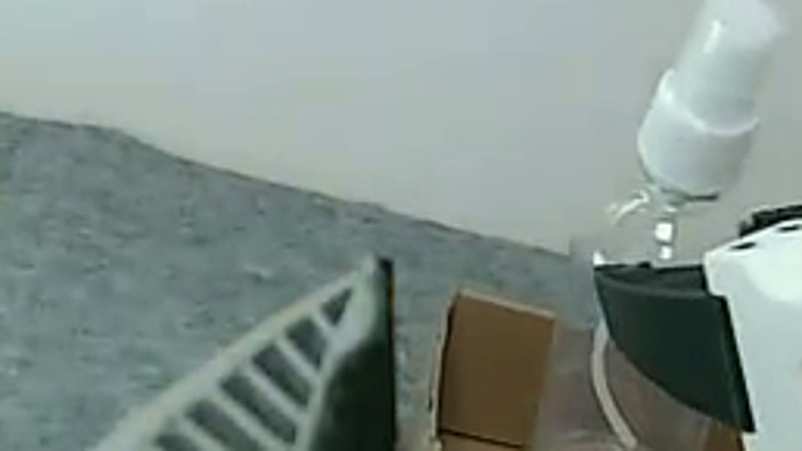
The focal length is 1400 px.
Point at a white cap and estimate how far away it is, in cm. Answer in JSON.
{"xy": [700, 122], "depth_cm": 29.0}
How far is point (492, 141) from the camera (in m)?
0.570
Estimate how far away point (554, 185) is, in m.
0.579
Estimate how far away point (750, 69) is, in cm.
28.2
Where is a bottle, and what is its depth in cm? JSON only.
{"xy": [617, 449], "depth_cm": 33.0}
